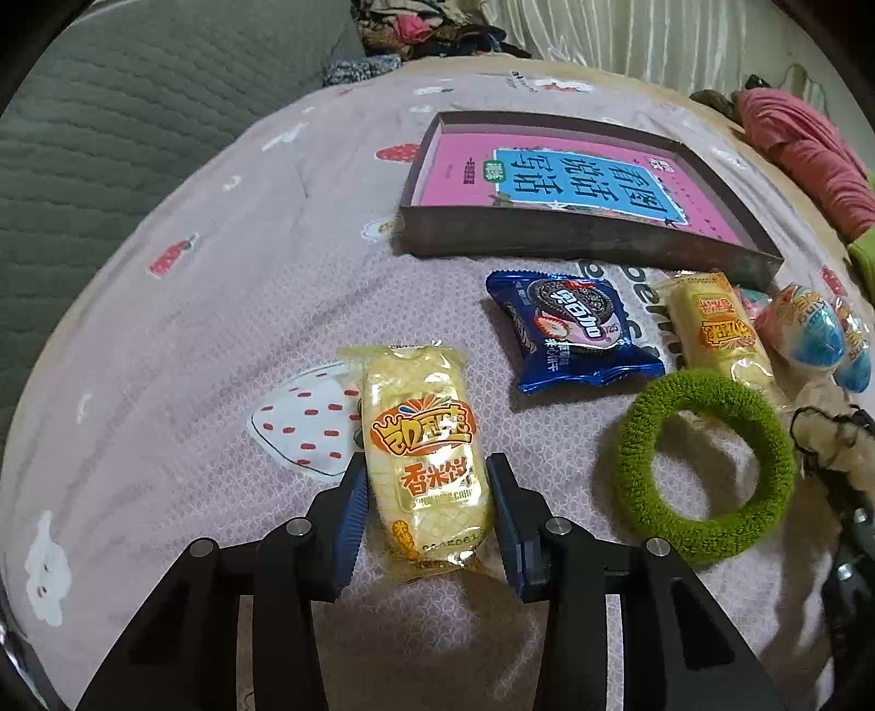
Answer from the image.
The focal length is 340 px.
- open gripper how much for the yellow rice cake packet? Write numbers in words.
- Thirty-eight millimetres
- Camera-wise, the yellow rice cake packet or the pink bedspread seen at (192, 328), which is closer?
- The yellow rice cake packet
